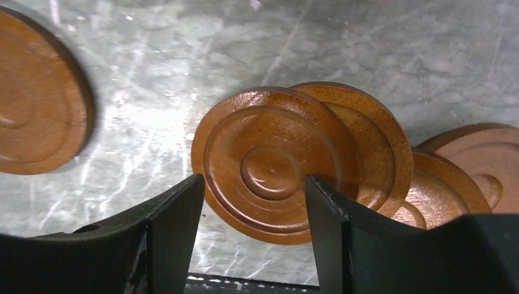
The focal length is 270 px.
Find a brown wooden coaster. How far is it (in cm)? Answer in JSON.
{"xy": [46, 95], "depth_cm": 16.6}
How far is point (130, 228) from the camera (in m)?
0.07
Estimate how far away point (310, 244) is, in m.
0.23
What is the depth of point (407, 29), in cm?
16.0
